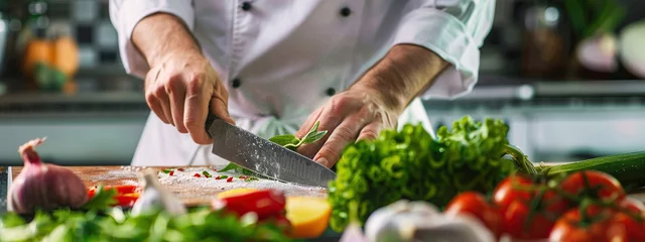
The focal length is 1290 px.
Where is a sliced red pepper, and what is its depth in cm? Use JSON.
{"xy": [254, 203], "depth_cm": 133.9}
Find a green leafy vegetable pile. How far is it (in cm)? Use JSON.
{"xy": [417, 166], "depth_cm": 141.0}
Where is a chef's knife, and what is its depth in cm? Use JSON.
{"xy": [264, 155], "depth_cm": 174.7}
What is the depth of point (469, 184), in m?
1.42
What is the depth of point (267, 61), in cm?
209.4
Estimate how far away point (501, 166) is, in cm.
143.5
